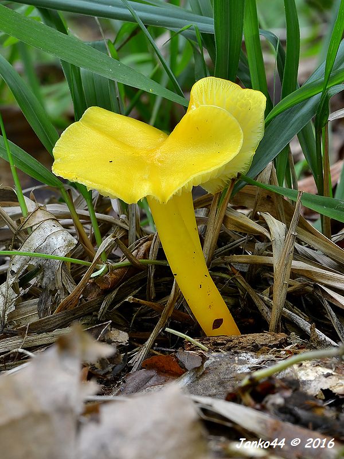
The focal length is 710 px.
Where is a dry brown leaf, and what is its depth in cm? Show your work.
Pixel: (164, 365)
Edges: (143, 360), (184, 370)
Size in the image = √((184 − 143)² + (370 − 360)²) = 42 px
Actual size ≈ 1.2 cm
Distance from the camera = focal length × actual size / size in the image = 710 × 1.2 / 42 = 20.3 cm
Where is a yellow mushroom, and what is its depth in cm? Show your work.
Pixel: (172, 173)
Edges: (153, 127), (220, 334)
Size in the image = √((220 − 153)² + (334 − 127)²) = 218 px
Actual size ≈ 5.9 cm
Distance from the camera = focal length × actual size / size in the image = 710 × 5.9 / 218 = 19.2 cm
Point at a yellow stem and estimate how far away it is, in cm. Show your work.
Pixel: (191, 263)
Edges: (167, 202), (219, 334)
Size in the image = √((219 − 167)² + (334 − 202)²) = 142 px
Actual size ≈ 4.1 cm
Distance from the camera = focal length × actual size / size in the image = 710 × 4.1 / 142 = 20.5 cm
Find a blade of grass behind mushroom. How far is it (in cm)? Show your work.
Pixel: (282, 265)
Edges: (273, 331), (300, 192)
Size in the image = √((300 − 273)² + (331 − 192)²) = 142 px
Actual size ≈ 4.2 cm
Distance from the camera = focal length × actual size / size in the image = 710 × 4.2 / 142 = 21.0 cm
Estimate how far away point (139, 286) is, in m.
0.23
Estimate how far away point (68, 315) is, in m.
0.22
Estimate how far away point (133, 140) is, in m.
0.20
